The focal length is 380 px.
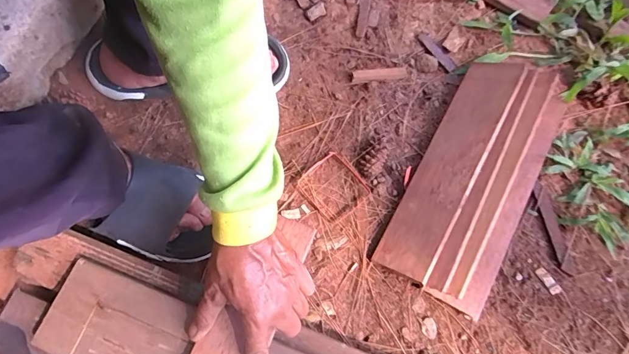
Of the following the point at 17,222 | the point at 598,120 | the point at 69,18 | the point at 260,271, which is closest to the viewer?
the point at 17,222

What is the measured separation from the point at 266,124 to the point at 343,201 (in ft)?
0.721

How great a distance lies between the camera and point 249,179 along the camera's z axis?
27.9 centimetres

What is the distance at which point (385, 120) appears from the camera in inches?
20.33

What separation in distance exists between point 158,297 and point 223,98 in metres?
0.225

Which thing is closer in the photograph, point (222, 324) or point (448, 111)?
point (222, 324)

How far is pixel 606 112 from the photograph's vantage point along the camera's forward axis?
53.0 centimetres

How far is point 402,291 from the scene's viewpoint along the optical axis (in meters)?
0.452

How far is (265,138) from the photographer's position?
283 millimetres

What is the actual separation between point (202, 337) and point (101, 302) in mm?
110

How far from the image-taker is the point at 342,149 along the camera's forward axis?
491mm

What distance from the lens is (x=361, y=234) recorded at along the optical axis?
468 millimetres

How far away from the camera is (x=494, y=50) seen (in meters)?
0.553

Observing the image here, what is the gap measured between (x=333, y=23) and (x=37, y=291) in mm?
512

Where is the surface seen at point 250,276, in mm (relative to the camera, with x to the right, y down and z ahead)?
(-55, 84, 314)

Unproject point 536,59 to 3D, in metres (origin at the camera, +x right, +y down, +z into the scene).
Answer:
(0.294, -0.156, 0.552)

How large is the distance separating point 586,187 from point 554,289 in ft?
0.428

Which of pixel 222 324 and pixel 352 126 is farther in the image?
pixel 352 126

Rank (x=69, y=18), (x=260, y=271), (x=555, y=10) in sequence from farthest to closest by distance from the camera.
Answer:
(x=555, y=10), (x=69, y=18), (x=260, y=271)

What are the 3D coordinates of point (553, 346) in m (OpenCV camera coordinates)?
(0.261, 0.188, 0.445)

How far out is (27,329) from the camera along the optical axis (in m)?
0.353

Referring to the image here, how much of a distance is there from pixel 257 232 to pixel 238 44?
15.0 cm

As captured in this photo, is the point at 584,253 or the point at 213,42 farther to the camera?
the point at 584,253
